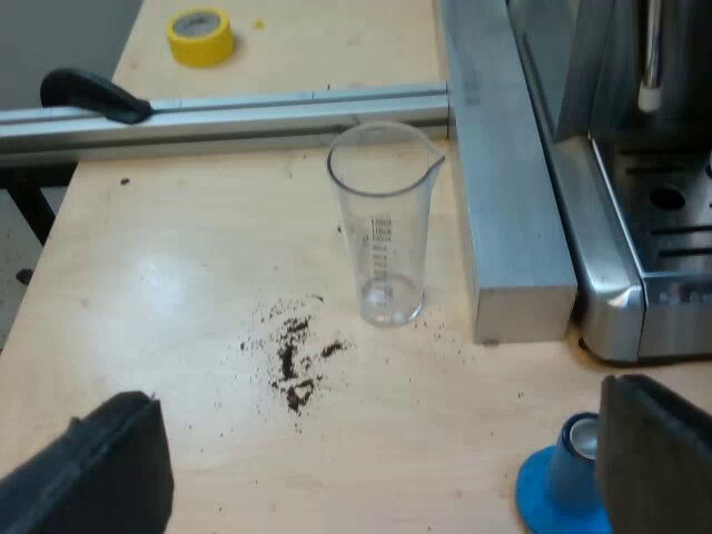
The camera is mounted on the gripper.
I need the depth offset of the espresso machine near x=640, y=178 relative to the blue tamper near x=560, y=485, please. Answer in mm. Roughly is fine. Format: JSON
Answer: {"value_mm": 97}
What is the direct line distance between the espresso machine near x=640, y=178 and the yellow tape roll near x=201, y=36 (mm)? Roughly is fine. Format: JSON
Answer: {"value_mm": 383}
distance camera the black lever near x=95, y=95
Answer in mm. Roughly is fine. Format: JSON
Answer: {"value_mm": 498}
Where along the depth axis is the aluminium rail near x=223, y=111, counting from the camera (mm)? Roughly is fine. Format: JSON
Answer: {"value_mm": 504}
Would you say the yellow tape roll near x=201, y=36 sits under 200 mm away from the camera? Format: JSON
Answer: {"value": false}
Which sits in front relative to the camera, pixel x=269, y=501 or pixel x=671, y=444? Format: JSON
Answer: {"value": "pixel x=671, y=444"}
Identify whichever of pixel x=501, y=118 and pixel x=670, y=452 lies farther from the camera. Format: JSON
Answer: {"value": "pixel x=501, y=118"}
How far is it from the black lever near x=95, y=95 over to pixel x=670, y=452 (mm)? Roughly is fine. Format: JSON
Answer: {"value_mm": 497}
